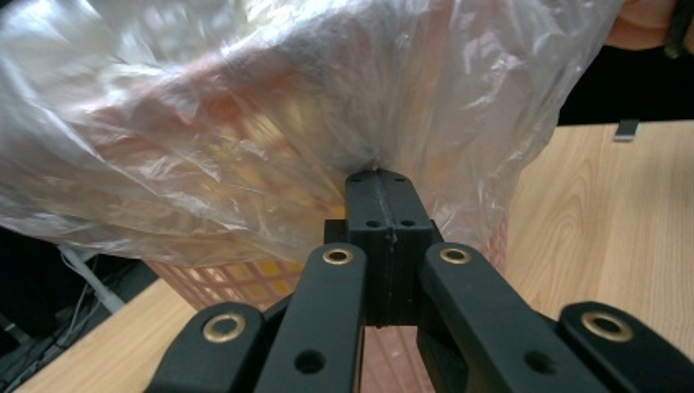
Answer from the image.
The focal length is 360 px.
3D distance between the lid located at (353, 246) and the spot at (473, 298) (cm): not found
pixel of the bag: (246, 123)
